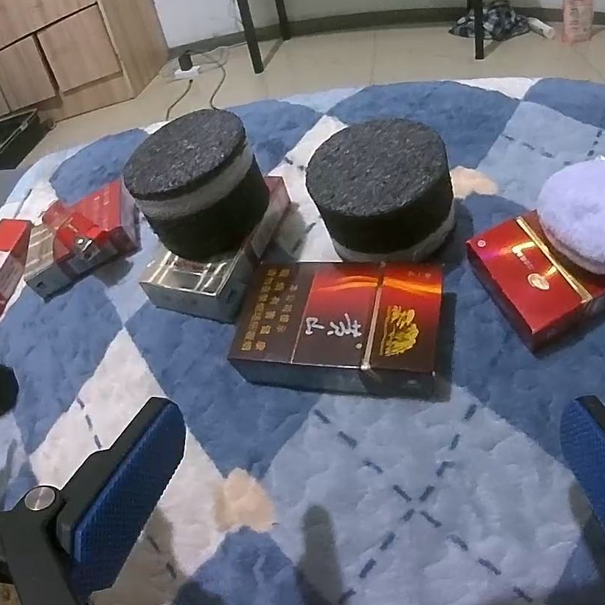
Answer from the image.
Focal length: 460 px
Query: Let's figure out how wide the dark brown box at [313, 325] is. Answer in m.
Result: Approximately 0.070 m
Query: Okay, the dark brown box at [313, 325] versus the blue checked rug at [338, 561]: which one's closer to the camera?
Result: The blue checked rug
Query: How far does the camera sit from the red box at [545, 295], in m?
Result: Approximately 0.217 m
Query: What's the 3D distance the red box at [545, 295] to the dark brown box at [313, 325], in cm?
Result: Approximately 11.9 cm
